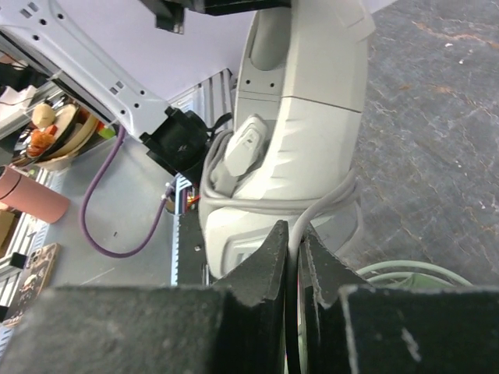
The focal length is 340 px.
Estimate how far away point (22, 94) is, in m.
1.179
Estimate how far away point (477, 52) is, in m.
0.486
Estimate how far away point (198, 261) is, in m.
0.488
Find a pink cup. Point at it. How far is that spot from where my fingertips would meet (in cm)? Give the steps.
Where the fingertips would meet: at (293, 226), depth ≈ 15.0 cm
Pink cup: at (12, 188), depth ≈ 64.0 cm
Ahead = object depth - fingertip depth = 64.0 - 15.0 = 49.0 cm
Right of the fingertips ≈ -54.3 cm
Down from the fingertips ≈ -1.5 cm
Straight-line distance = √(ahead² + right² + down²) = √(49.0² + (-54.3)² + (-1.5)²) = 73.2 cm
